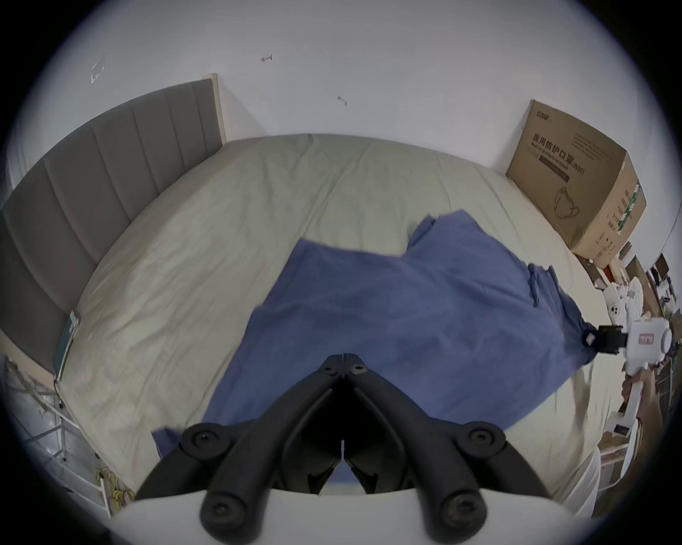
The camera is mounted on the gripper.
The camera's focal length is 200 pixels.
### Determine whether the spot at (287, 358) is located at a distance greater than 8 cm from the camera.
Yes

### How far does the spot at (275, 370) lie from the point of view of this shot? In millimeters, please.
190 mm

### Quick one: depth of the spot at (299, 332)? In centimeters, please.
22.1 cm

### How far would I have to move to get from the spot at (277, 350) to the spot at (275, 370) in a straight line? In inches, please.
0.9 in

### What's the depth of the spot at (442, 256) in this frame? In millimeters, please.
289 mm

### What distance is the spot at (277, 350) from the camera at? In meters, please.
0.205 m

